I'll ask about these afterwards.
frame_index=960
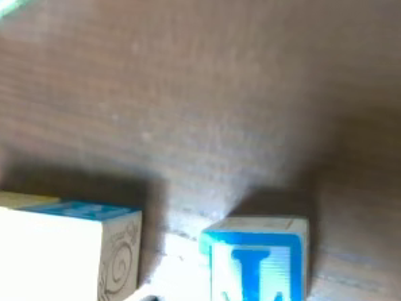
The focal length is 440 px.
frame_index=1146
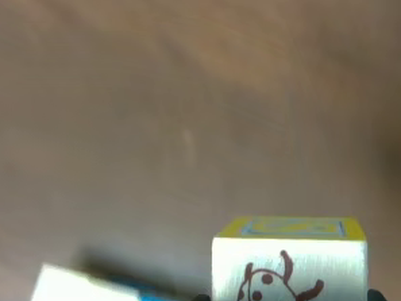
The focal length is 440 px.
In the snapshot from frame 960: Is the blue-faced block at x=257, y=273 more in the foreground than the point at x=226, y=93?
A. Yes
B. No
A. Yes
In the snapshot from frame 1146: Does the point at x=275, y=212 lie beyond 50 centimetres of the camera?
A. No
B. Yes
A. No
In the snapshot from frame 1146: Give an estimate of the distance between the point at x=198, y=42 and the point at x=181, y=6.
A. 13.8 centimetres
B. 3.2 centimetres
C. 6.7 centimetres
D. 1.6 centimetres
B. 3.2 centimetres
